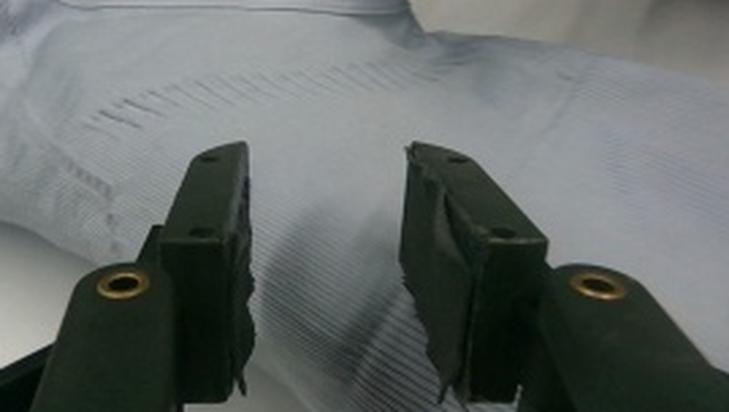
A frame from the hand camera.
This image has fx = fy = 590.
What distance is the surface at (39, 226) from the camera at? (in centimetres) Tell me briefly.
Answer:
The surface at (39, 226) sits 17.6 centimetres from the camera.
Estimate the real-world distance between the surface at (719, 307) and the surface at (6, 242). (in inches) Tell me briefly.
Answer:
The 3D distance between the surface at (719, 307) and the surface at (6, 242) comes to 8.7 inches.
